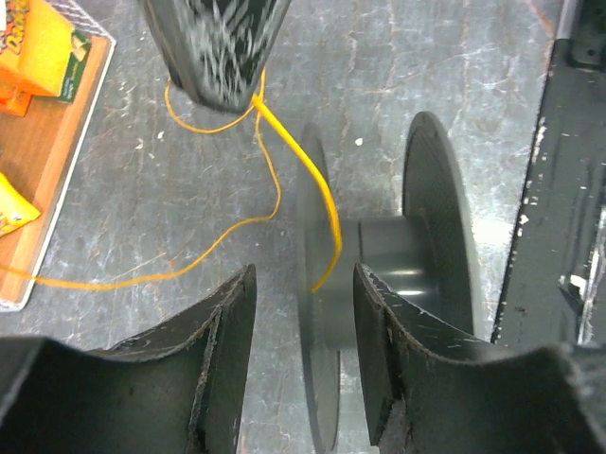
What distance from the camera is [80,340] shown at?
1.186ft

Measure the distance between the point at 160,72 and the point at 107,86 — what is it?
0.062 meters

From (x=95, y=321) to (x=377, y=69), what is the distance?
370 millimetres

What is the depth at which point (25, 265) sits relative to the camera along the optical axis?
14.63 inches

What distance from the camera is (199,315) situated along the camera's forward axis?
9.4 centimetres

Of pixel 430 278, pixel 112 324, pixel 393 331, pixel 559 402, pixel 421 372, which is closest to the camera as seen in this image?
pixel 559 402

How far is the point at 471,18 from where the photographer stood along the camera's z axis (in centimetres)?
35.3

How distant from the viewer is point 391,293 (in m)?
0.112

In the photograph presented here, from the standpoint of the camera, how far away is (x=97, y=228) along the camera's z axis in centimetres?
37.7

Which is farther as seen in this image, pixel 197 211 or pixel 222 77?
pixel 197 211

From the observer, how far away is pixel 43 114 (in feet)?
1.283

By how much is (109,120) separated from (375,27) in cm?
29.3

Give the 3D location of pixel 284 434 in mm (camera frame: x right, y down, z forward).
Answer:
(-21, 181, 322)

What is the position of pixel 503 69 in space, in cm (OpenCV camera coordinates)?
(18.0, -14.7, 34.1)

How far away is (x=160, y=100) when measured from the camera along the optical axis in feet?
1.273

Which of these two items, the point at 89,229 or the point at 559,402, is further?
the point at 89,229

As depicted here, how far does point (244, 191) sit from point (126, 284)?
14.9 centimetres
